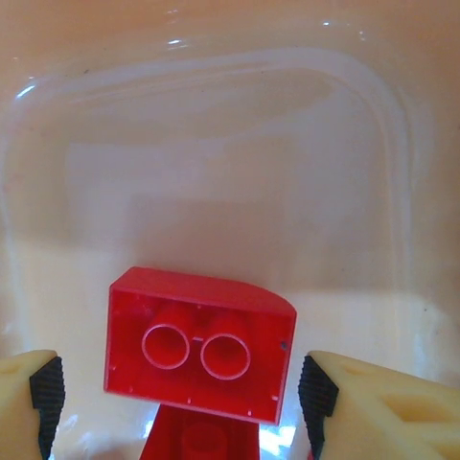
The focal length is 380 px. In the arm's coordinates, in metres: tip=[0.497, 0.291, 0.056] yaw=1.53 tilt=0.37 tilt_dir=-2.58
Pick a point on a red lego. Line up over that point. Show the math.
Red lego: at (200, 340)
Going straight down, the gripper lands at: (184, 360)
Gap right in the picture ~ 0.004 m
Gap up in the picture ~ 0.005 m
Picture right, in the arm's axes = (cos(yaw), sin(yaw)) = (cos(1.53), sin(1.53)) = (0.041, 0.999)
Picture up, in the arm's axes = (-sin(yaw), cos(yaw)) = (-0.999, 0.041)
Move = gap right * picture right + gap up * picture up = 0.004 * (0.041, 0.999) + 0.005 * (-0.999, 0.041) = (-0.005, 0.004) m
New position = tip + move = (0.497, 0.291) + (-0.005, 0.004) = (0.492, 0.295) m
Length of the move = sqrt((-0.005)**2 + 0.004**2) = 0.006 m
Lined up to begin with (within 0.02 m)? 0.006 < 0.02, so yes
